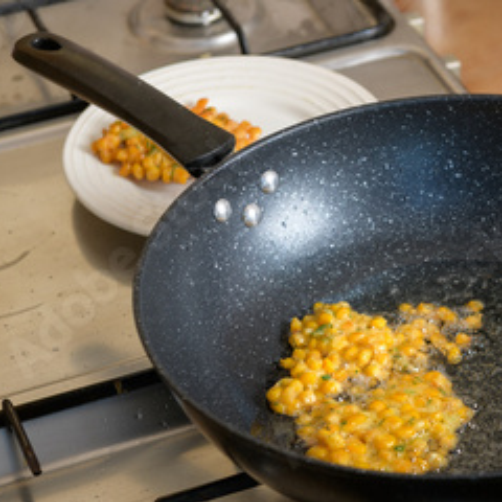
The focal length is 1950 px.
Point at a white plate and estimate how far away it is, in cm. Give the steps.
Position in the image: (226, 93)
Endpoints: (70, 185), (323, 67)
Size in pixels = sqrt((323 - 70)**2 + (185 - 67)**2) = 279 px
Real size ~ 17.4 cm
Depth = focal length * real size / size in pixels = 1950 * 17.4 / 279 = 121.6 cm
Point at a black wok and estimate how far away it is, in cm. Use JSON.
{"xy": [454, 218], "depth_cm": 111.9}
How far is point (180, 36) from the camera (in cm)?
131.9
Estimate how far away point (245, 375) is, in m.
1.030
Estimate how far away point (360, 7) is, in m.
1.359
